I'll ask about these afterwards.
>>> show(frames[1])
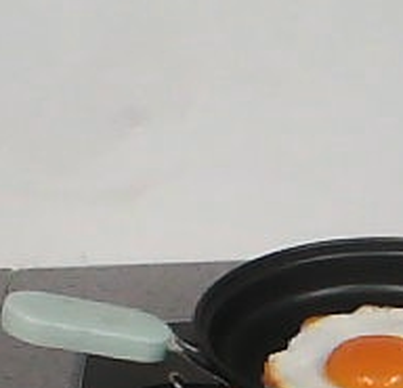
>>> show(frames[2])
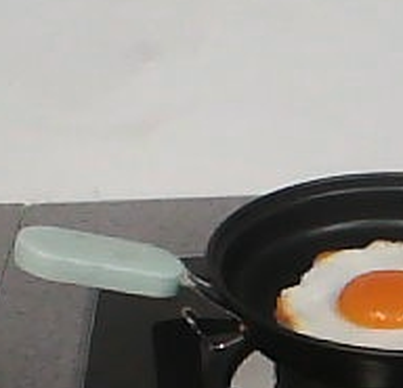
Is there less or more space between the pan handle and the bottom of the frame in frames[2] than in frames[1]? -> more
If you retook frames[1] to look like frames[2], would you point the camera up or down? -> down
